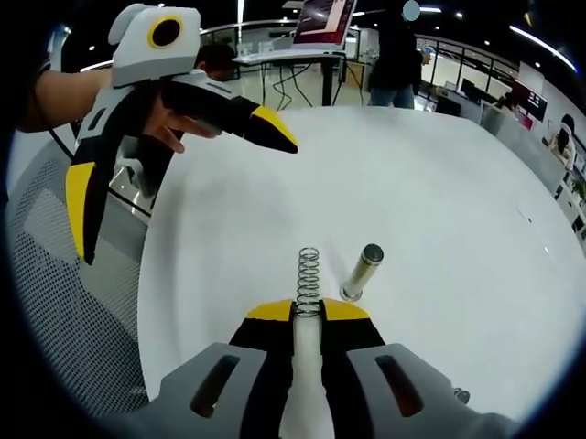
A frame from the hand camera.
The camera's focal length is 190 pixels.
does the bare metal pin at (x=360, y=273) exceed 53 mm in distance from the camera yes
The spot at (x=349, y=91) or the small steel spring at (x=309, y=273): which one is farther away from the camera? the spot at (x=349, y=91)
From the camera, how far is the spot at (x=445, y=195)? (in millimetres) 208 mm
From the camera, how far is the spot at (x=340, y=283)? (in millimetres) 139 mm
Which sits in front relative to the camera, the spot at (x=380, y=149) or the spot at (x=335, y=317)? the spot at (x=335, y=317)
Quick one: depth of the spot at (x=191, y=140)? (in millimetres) 329 mm
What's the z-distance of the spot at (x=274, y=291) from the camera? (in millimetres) 135 mm
